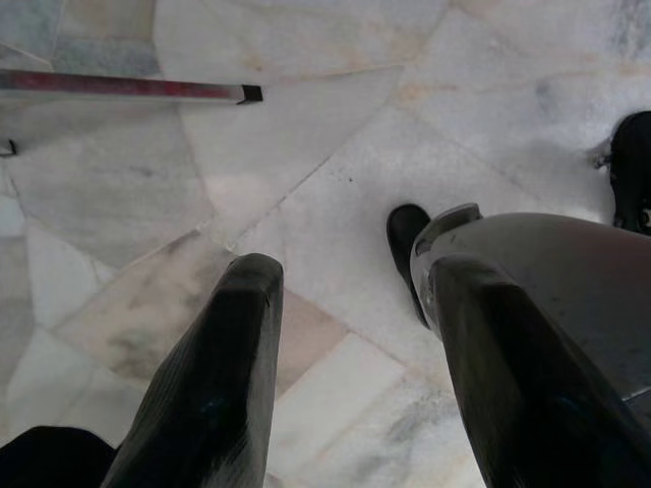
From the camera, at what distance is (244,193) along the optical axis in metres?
0.63

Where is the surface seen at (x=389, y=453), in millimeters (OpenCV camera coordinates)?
(99, 347, 688)

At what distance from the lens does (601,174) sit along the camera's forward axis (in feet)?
1.91

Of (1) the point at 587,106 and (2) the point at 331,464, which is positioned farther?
(2) the point at 331,464

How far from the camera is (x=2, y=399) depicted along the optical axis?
2.502ft

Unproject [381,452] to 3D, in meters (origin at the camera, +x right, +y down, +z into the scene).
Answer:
(0.088, 0.346, 0.689)

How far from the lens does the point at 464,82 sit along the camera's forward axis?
574mm

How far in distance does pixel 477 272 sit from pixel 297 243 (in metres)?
0.56

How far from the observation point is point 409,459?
0.69 metres

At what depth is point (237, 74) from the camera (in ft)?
1.95

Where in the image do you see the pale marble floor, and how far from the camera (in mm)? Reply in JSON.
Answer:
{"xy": [336, 153], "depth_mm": 605}

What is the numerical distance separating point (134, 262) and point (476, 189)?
0.55 meters

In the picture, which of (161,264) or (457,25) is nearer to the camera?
(457,25)

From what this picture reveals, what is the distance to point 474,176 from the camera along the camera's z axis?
0.60 metres

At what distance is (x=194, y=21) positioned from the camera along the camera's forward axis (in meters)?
0.59

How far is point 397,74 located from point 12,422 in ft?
3.00

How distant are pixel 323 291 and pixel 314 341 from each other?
84 millimetres
